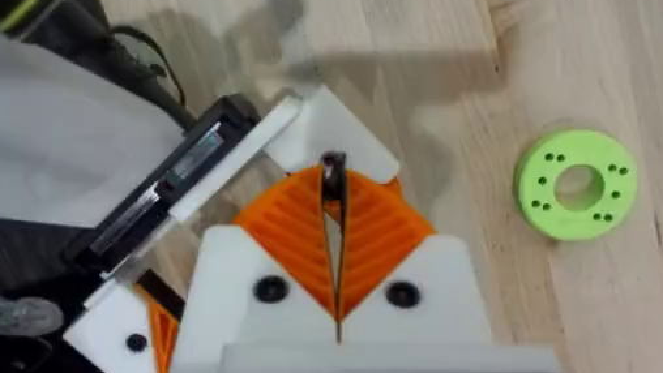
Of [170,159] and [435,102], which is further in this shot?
[435,102]

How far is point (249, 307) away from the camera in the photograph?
13.0 centimetres

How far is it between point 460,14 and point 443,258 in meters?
0.267

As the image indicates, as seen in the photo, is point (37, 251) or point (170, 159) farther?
point (37, 251)

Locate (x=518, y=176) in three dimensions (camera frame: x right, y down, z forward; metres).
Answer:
(0.148, -0.008, 0.378)

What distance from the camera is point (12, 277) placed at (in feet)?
4.994

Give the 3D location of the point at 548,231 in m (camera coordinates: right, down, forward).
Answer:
(0.172, 0.035, 0.381)

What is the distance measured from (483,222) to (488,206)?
14 mm

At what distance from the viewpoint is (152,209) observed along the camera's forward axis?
20.5 cm

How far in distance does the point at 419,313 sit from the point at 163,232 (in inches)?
5.56

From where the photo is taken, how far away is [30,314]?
4.969 feet

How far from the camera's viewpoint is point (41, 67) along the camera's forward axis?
0.136 metres

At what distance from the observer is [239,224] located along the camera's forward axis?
6.51 inches

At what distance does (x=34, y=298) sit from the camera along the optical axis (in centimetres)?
153.2

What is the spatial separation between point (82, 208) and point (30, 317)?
5.342ft

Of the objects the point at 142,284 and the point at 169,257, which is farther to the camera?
the point at 169,257

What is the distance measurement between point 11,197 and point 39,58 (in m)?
0.050

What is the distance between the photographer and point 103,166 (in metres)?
0.178

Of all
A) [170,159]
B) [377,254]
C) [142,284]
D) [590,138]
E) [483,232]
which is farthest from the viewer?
[483,232]

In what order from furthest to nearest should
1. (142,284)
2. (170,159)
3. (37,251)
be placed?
(37,251) > (142,284) > (170,159)

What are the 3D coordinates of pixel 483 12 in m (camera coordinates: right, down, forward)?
(0.117, -0.134, 0.362)

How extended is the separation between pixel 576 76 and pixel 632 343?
240 mm

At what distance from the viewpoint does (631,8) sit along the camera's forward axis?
357mm
